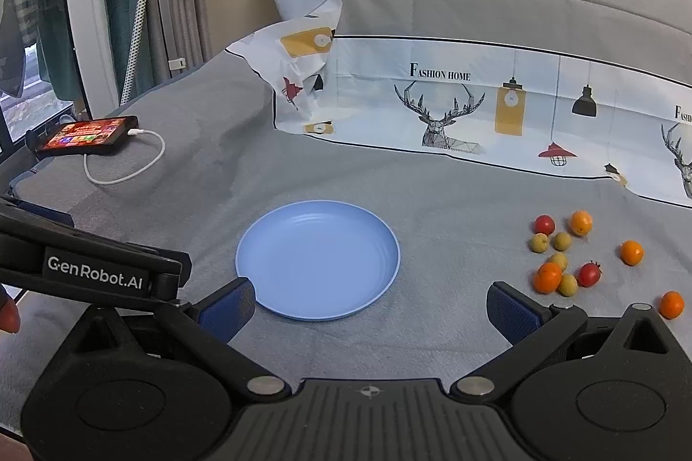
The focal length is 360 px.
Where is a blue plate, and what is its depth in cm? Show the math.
Pixel: (315, 260)
Opposite edges: (235, 260), (399, 260)
Size in pixels = 399 - 235 = 164 px
Real size: about 19.6 cm
Depth = focal length * real size / size in pixels = 360 * 19.6 / 164 = 43.0 cm
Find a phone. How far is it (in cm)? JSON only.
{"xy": [106, 135], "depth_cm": 34.7}
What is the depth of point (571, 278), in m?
0.387
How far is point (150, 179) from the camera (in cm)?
37.9
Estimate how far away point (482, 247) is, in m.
0.461
